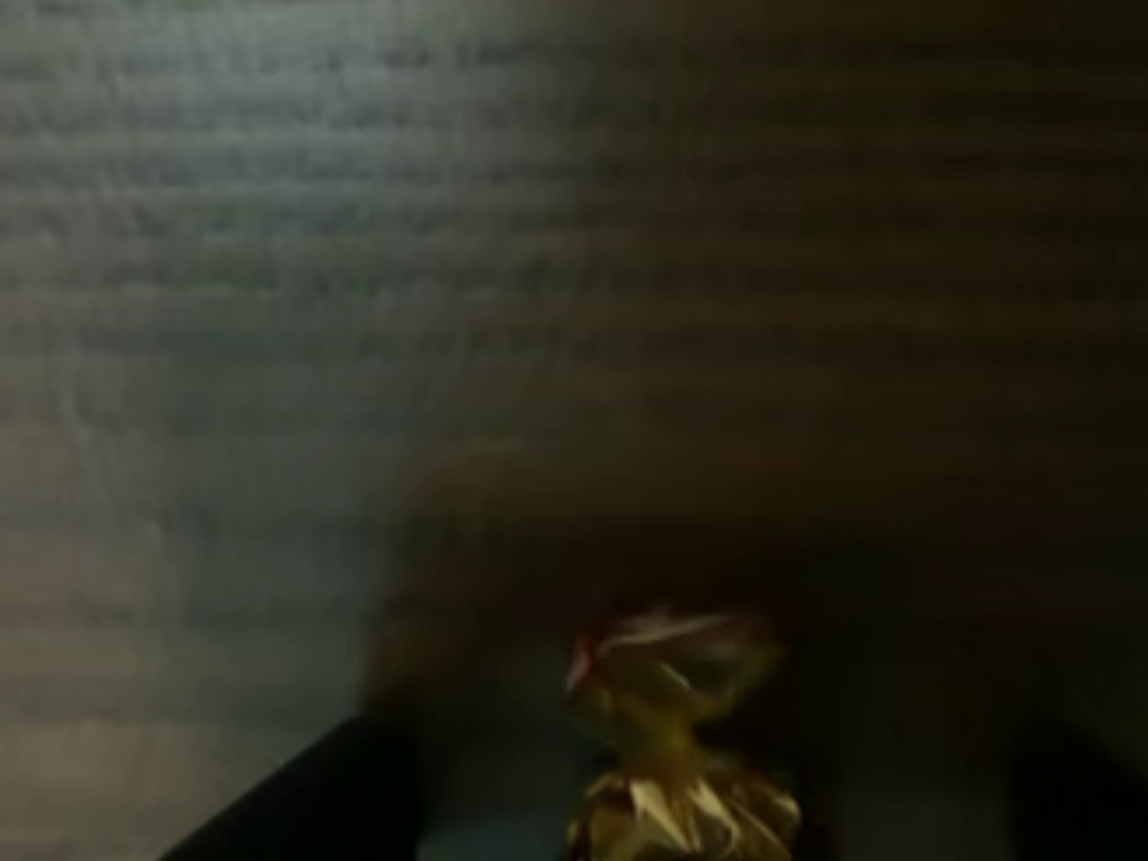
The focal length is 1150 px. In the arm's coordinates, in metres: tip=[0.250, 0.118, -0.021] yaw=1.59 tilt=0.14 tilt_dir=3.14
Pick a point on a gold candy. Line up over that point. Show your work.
Gold candy: pixel (701, 855)
Spot straight below the gripper: (729, 726)
Error right in the picture ≈ -0.002 m
Error up in the picture ≈ -0.002 m
Picture right, in the arm's axes = (cos(yaw), sin(yaw)) = (cos(1.59), sin(1.59)) = (-0.019, 1.000)
Picture up, in the arm's axes = (-sin(yaw), cos(yaw)) = (-1.000, -0.019)
Move = error right * picture right + error up * picture up = -0.002 * (-0.019, 1.000) + (-0.002) * (-1.000, -0.019) = (0.002, -0.002) m
Target = tip + move = (0.250, 0.118) + (0.002, -0.002) = (0.252, 0.116) m
Length of the move = sqrt(0.002^2 + (-0.002)^2) = 0.003 m
Lined up before moving (within 0.02 m)? 0.003 < 0.02, so yes
